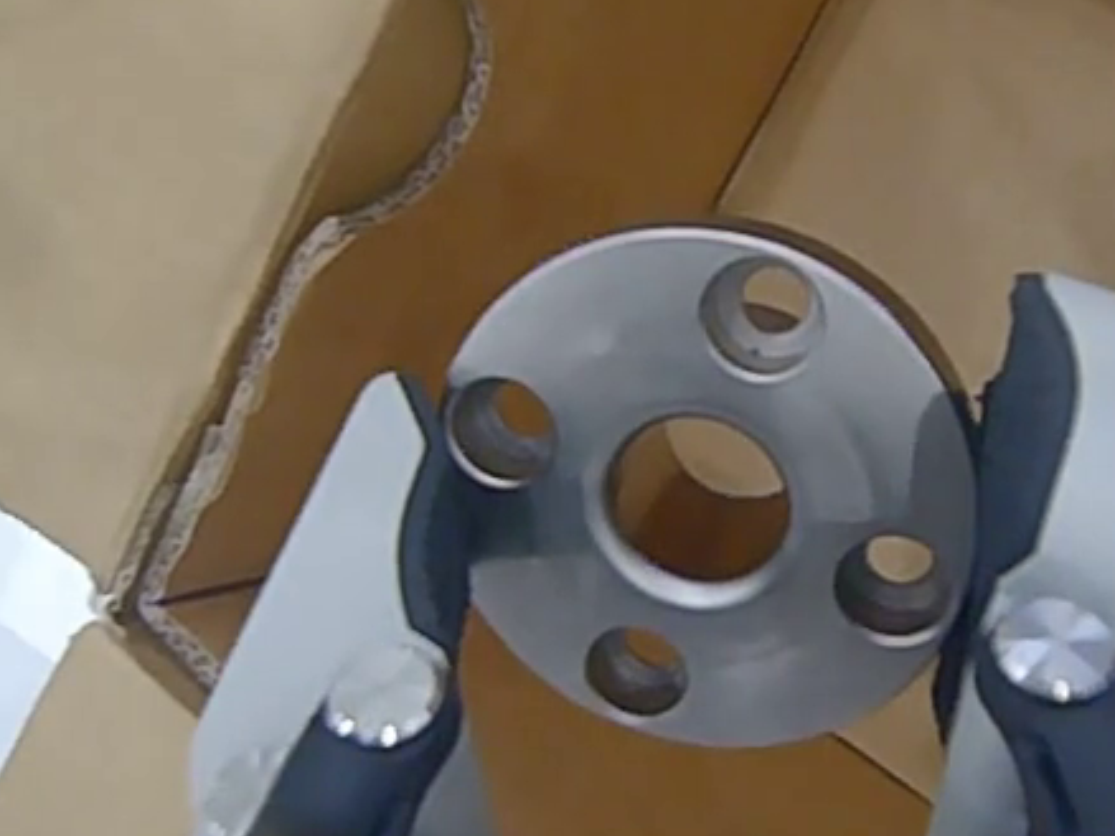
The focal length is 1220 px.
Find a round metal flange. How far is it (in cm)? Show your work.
Pixel: (636, 334)
Edges: (709, 227), (709, 743)
Apparent size = 743 - 227 = 516 px
Actual size ≈ 5.0 cm
Depth = focal length · actual size / apparent size = 1220 · 5.0 / 516 = 11.8 cm
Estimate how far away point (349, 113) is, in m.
0.21
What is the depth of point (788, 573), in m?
0.11
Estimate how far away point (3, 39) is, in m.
0.22
